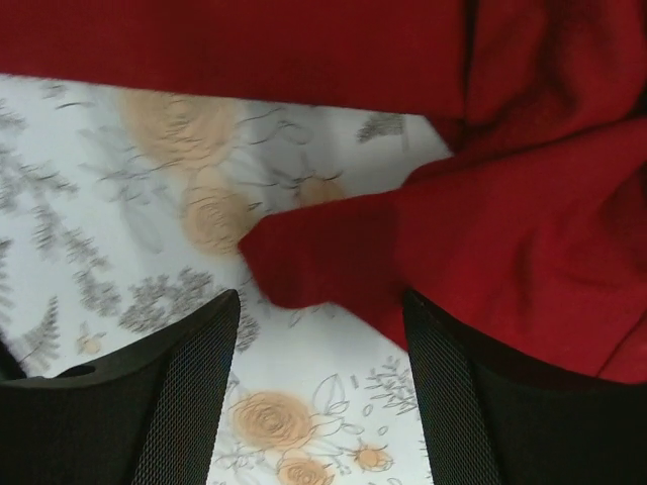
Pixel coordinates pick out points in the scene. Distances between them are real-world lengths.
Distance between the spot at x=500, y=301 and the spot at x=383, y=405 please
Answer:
Somewhere around 7 cm.
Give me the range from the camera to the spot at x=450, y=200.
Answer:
Close to 13 cm.
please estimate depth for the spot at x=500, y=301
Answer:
15 cm, roughly.
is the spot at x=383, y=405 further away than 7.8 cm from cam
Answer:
Yes.
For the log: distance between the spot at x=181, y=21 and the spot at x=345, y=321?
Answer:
About 12 cm apart.
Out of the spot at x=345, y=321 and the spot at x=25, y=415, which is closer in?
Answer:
The nearer one is the spot at x=25, y=415.
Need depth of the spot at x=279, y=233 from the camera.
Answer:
14 cm or so.
